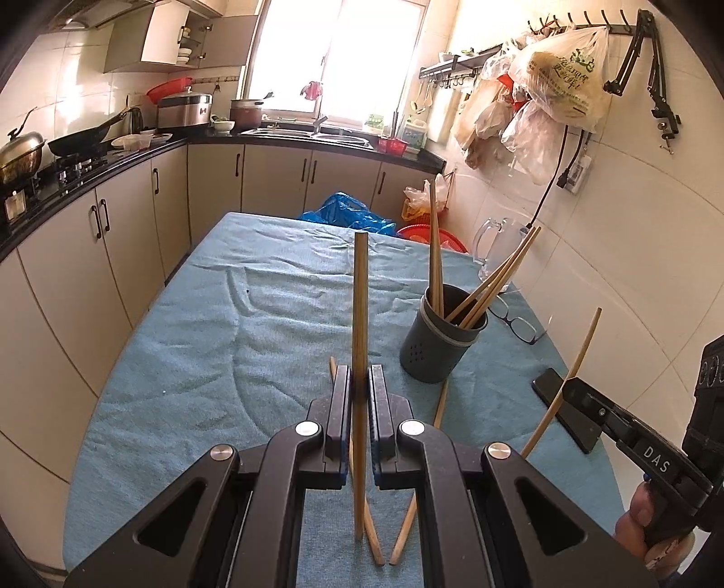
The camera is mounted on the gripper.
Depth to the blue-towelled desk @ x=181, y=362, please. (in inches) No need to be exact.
Roughly 10 in
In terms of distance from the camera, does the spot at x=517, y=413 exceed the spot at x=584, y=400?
Yes
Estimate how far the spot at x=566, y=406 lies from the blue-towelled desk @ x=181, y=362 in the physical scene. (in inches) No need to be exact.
Roughly 21 in
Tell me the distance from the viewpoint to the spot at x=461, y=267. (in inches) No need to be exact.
Roughly 24 in
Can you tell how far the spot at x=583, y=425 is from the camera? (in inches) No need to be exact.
Roughly 12 in
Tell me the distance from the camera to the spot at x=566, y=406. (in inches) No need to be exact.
Roughly 13 in
